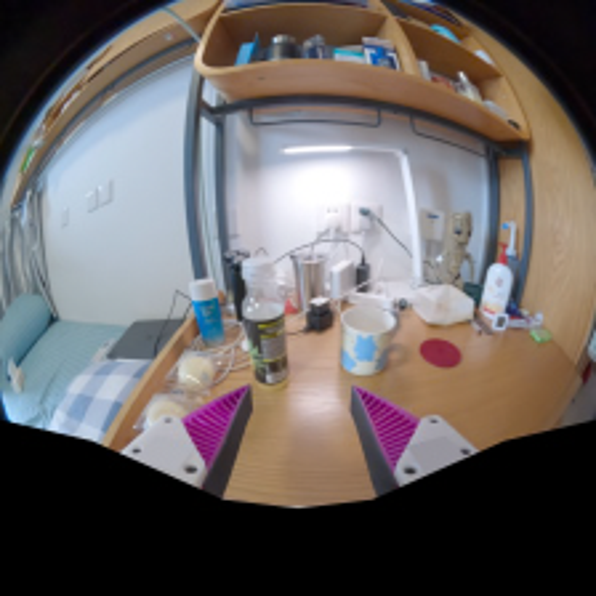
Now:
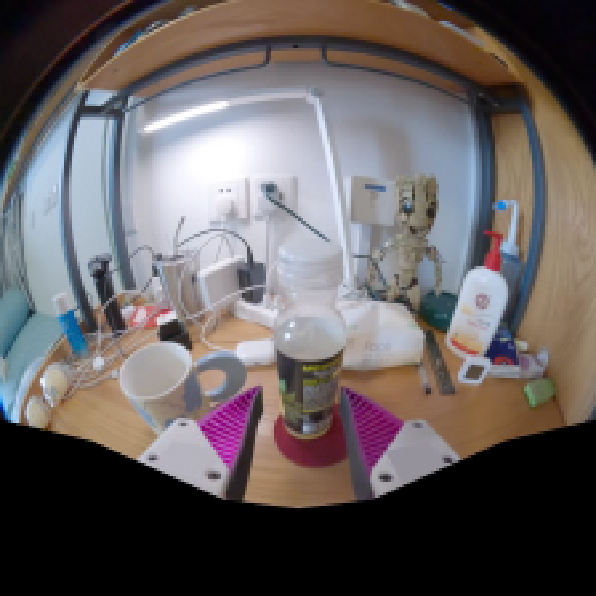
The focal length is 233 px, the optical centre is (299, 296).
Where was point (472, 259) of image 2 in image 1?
[486, 261]
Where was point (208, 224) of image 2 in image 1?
[316, 235]
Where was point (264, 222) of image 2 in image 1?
[361, 236]
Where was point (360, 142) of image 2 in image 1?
[420, 183]
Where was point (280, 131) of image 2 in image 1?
[371, 171]
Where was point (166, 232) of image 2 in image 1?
[275, 238]
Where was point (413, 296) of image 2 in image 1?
[459, 284]
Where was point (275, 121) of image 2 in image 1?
[368, 162]
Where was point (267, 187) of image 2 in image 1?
[363, 211]
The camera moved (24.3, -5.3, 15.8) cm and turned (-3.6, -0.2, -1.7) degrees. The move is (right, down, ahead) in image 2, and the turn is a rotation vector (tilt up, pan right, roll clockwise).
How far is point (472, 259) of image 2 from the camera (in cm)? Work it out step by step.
Match in image 1: (486, 261)
Lens distortion: too large to triangulate
Depth: about 42.5 cm
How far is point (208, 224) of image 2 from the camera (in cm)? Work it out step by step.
Match in image 1: (316, 235)
Lens distortion: too large to triangulate
Depth: about 44.6 cm
